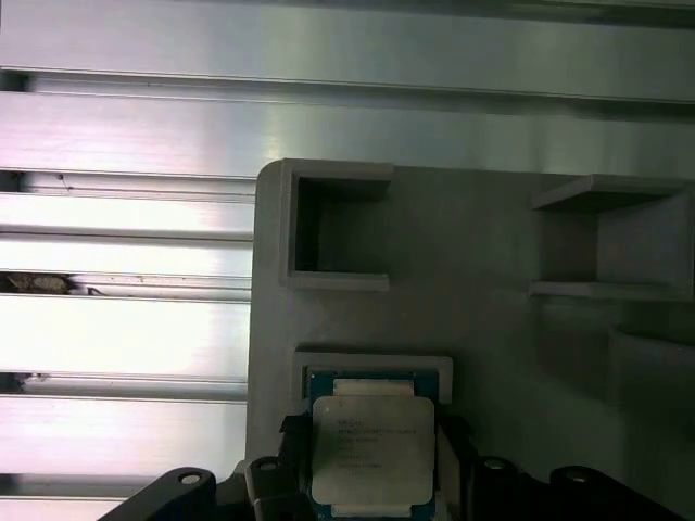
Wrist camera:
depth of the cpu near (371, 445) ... 14.3 cm
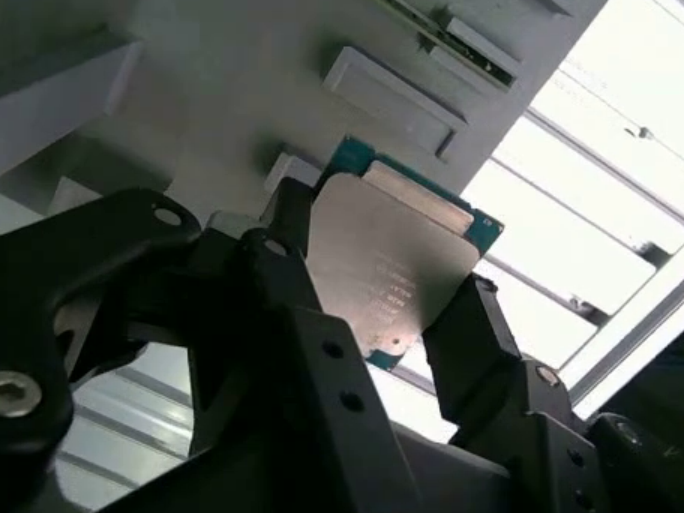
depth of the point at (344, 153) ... 13.4 cm
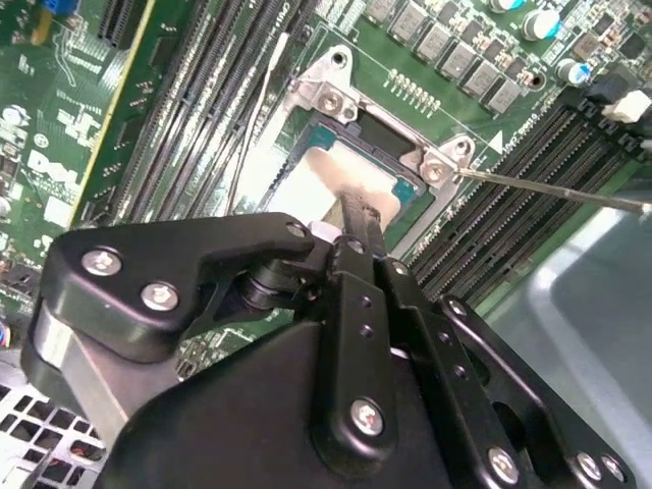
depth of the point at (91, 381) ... 6.3 cm
